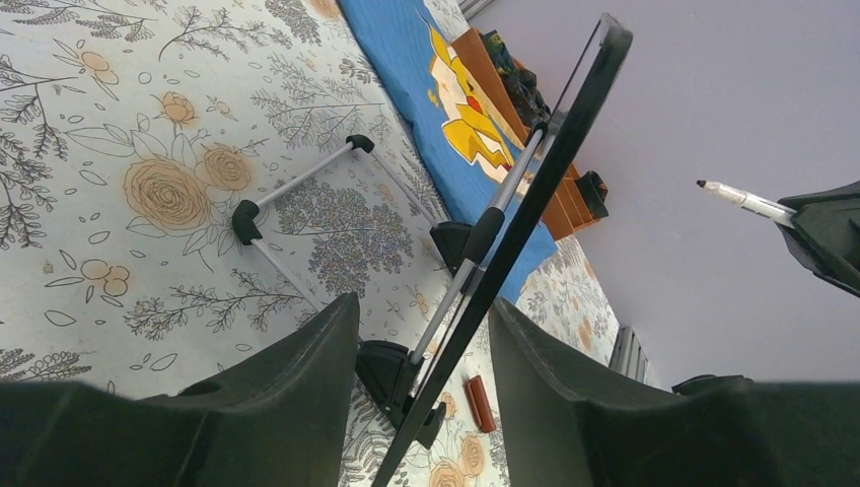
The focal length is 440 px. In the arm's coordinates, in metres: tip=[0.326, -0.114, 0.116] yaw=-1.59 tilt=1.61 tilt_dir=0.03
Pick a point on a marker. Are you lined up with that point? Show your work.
Marker: pixel (763, 207)
Where the gripper would land if it went straight down: (251, 392)
Offset right in the image ≈ 0.169 m
Offset up in the image ≈ 0.107 m
Image right, in the arm's axes = (cos(yaw), sin(yaw)) = (cos(-1.59), sin(-1.59)) = (-0.019, -1.000)
Image up, in the arm's axes = (-sin(yaw), cos(yaw)) = (1.000, -0.019)
Move = offset right * image right + offset up * image up = 0.169 * (-0.019, -1.000) + 0.107 * (1.000, -0.019) = (0.104, -0.171) m
New position = tip + move = (0.326, -0.114) + (0.104, -0.171) = (0.430, -0.285) m
Length of the move = sqrt(0.104^2 + (-0.171)^2) = 0.200 m
Lined up (within 0.02 m)? 0.200 >= 0.02, so no
